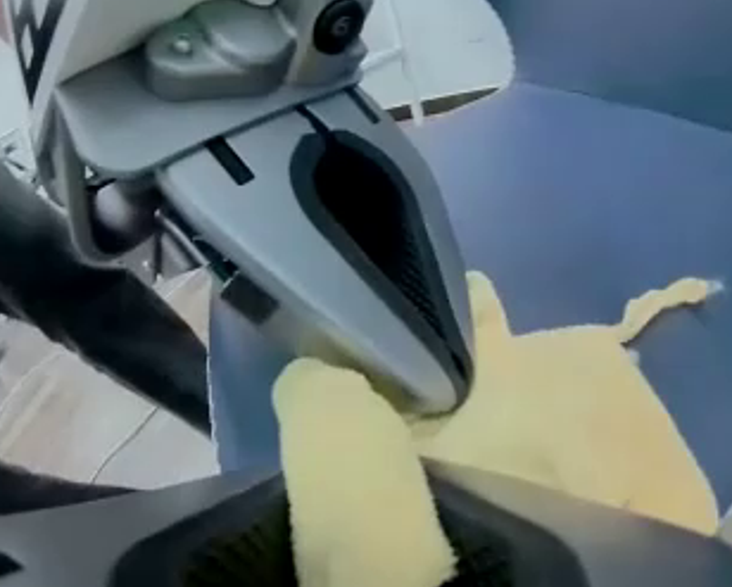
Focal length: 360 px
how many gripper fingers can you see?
Two gripper fingers are visible.
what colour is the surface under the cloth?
The surface under the cloth is blue.
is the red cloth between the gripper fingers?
The cloth between the gripper fingers is pale yellow, not red.
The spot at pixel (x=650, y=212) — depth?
About 16.5 centimetres.
